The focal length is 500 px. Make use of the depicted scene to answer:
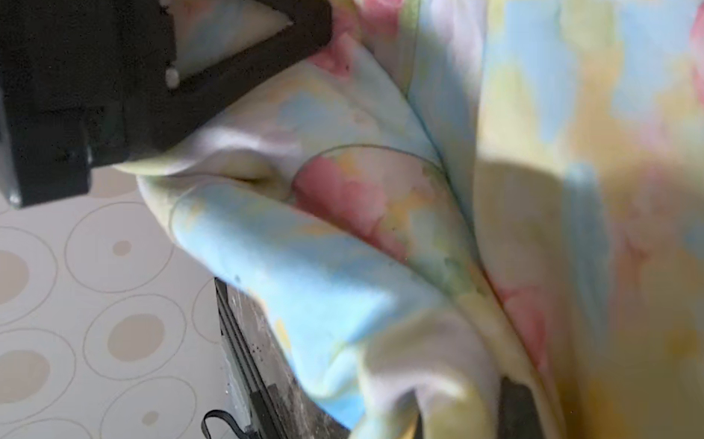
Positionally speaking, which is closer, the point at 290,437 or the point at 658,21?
the point at 658,21

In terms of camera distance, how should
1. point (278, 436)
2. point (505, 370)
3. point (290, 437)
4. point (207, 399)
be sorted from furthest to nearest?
point (207, 399), point (278, 436), point (290, 437), point (505, 370)

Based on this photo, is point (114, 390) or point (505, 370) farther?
point (114, 390)

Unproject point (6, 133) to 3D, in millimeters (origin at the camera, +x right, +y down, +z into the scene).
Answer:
(-69, -18, 123)

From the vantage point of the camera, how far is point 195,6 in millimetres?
146

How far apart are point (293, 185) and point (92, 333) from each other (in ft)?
2.093

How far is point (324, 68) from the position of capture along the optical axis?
16.2 centimetres

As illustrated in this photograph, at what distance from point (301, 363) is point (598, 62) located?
0.083m

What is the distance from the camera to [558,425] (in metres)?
0.102

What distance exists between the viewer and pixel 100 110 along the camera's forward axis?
0.430 feet

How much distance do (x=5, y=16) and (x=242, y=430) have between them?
1.668ft

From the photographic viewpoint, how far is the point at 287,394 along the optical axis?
1.432 feet

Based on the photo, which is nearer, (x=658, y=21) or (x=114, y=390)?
(x=658, y=21)

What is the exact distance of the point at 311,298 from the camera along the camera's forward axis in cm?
11.1

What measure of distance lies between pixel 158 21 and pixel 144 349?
66.3 cm

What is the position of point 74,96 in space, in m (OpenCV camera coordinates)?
(-0.059, -0.027, 0.127)

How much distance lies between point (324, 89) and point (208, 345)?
2.194 ft

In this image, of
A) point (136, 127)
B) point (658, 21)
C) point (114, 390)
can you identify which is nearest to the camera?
point (658, 21)

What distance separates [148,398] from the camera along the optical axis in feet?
2.512

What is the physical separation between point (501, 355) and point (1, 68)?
0.116 m

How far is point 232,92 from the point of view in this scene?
15.0 centimetres

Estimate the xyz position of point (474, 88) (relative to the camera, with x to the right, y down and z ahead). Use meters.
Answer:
(0.031, -0.030, 0.120)

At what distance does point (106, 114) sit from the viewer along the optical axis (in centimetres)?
13.2
